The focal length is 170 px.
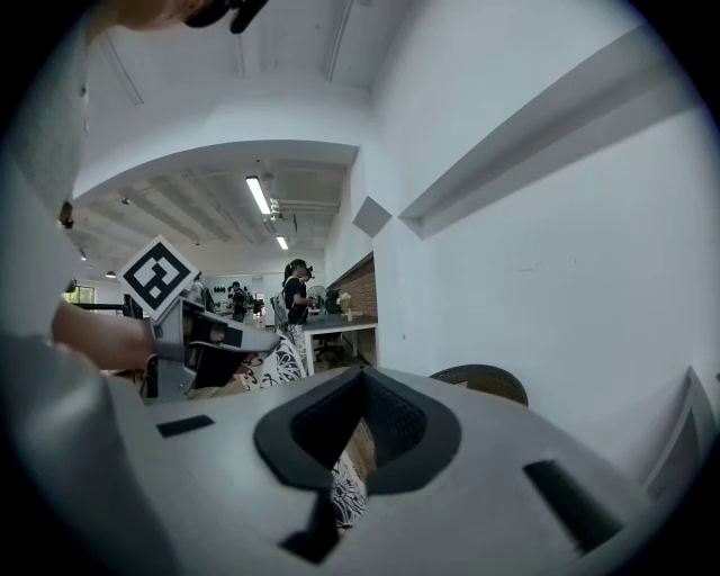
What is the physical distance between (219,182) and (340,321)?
142.77 inches

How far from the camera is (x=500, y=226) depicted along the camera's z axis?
525 mm

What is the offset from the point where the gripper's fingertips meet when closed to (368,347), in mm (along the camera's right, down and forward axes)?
(112, 792, 2093)

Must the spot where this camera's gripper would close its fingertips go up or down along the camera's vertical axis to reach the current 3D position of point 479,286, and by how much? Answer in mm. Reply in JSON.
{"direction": "up", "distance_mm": 45}

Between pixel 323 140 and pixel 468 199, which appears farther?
pixel 323 140

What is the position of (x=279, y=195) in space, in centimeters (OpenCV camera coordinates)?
(-161.6, -178.2, 296.0)

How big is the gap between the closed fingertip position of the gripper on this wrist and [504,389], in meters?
0.702

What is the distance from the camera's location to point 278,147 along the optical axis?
99.6cm

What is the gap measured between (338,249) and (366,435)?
3.033 metres

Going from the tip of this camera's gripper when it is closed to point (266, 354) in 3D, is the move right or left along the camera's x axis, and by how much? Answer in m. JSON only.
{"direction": "left", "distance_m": 0.108}

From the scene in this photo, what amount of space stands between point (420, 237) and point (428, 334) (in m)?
0.601

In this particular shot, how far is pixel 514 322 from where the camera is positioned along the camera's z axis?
1.592 feet

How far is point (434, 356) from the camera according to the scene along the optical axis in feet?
3.020

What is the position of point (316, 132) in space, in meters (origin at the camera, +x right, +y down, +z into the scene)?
(-0.330, -1.144, 0.995)

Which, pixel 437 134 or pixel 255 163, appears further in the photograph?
pixel 255 163

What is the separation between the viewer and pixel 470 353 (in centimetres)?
67.5

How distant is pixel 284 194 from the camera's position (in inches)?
116.44

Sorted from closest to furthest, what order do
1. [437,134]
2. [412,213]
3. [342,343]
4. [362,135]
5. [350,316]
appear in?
[437,134] < [412,213] < [362,135] < [350,316] < [342,343]

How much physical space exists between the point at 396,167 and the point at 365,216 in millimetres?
397

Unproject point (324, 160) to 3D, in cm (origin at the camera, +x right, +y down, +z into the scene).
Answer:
(-29.9, -103.1, 120.5)

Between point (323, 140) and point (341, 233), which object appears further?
point (341, 233)

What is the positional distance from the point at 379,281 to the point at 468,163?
91.9 centimetres

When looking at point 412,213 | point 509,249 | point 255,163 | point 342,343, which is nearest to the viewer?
point 509,249

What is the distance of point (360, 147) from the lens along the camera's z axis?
3.541 ft

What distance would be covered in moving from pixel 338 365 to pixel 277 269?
4064 millimetres

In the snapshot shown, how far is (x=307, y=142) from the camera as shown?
3.250 ft

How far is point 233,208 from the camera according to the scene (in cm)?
353.8
